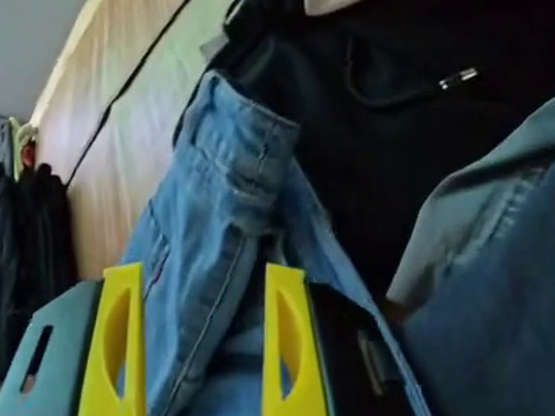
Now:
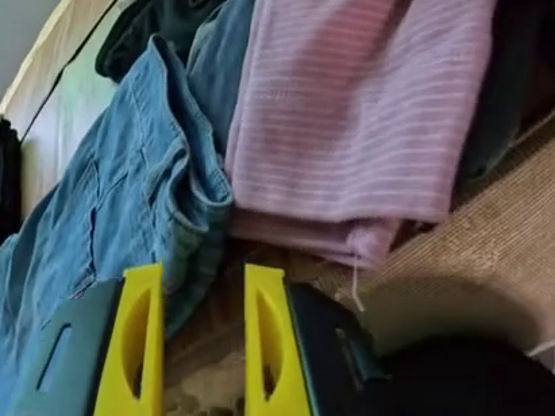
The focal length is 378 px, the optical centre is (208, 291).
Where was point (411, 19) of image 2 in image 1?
out of view
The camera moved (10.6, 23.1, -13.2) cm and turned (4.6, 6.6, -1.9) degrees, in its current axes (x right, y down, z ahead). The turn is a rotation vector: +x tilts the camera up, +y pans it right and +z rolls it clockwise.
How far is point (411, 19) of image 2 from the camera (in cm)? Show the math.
In image 1: out of view, so can't triangulate
Depth by eye ≈ 14.3 cm
